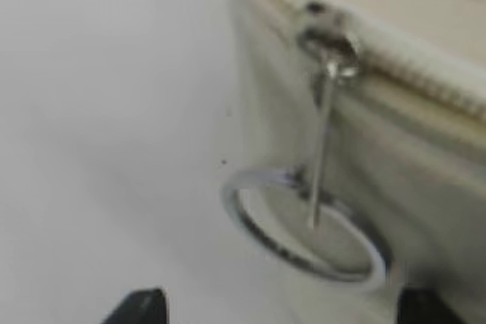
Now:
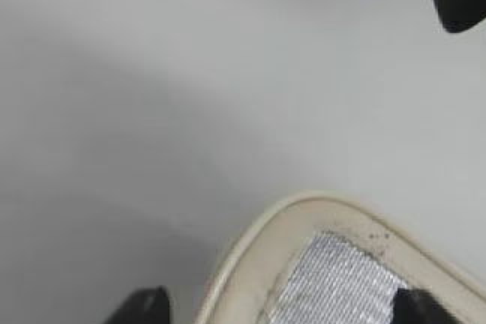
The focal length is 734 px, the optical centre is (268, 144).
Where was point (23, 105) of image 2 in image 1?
out of view
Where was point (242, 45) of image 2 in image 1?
out of view
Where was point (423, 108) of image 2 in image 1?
out of view
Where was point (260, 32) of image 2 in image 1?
out of view
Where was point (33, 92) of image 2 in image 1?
out of view
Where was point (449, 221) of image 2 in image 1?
out of view
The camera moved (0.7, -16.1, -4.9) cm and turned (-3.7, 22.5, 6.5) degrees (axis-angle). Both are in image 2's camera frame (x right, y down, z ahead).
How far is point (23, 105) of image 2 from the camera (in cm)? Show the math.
Match in image 1: out of view, so can't triangulate
Depth by eye ≈ 34.1 cm
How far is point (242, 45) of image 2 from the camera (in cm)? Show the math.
Match in image 1: out of view, so can't triangulate
Depth by eye ≈ 38.8 cm
